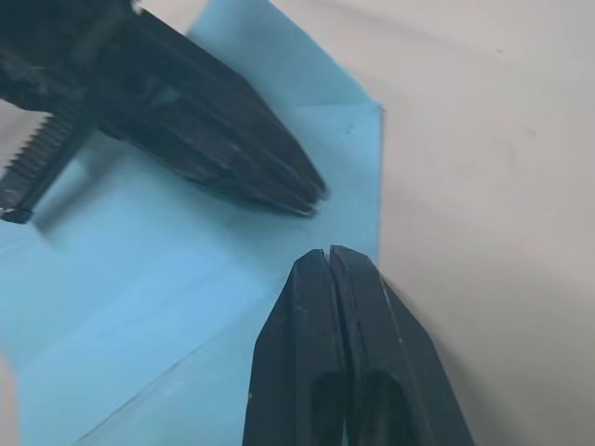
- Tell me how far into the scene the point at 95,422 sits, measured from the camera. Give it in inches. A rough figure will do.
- 4 in.
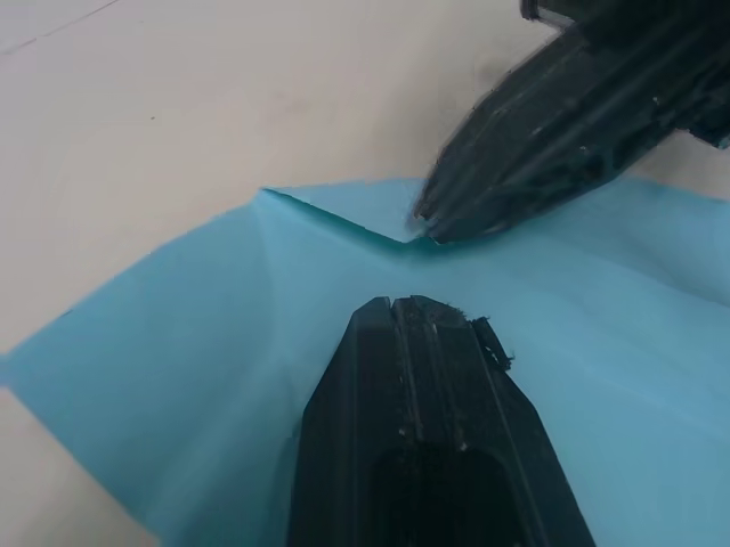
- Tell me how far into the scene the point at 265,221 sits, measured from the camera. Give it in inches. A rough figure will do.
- 4 in.
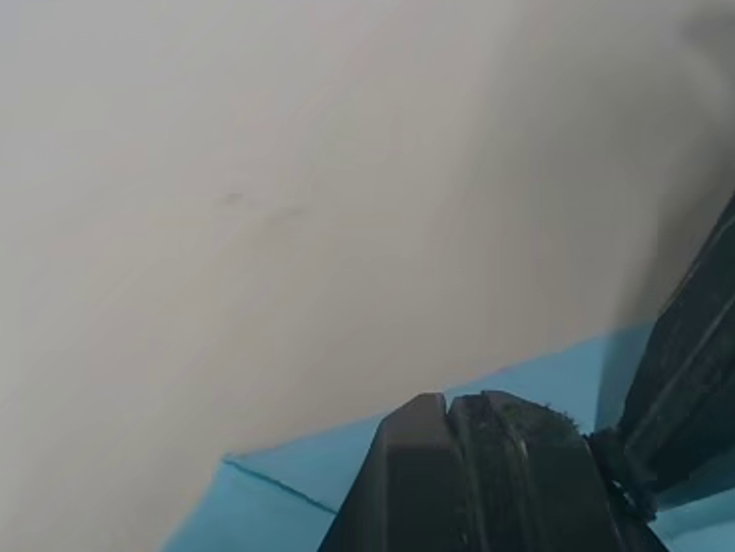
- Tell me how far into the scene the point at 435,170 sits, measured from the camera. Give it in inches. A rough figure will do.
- 5 in.
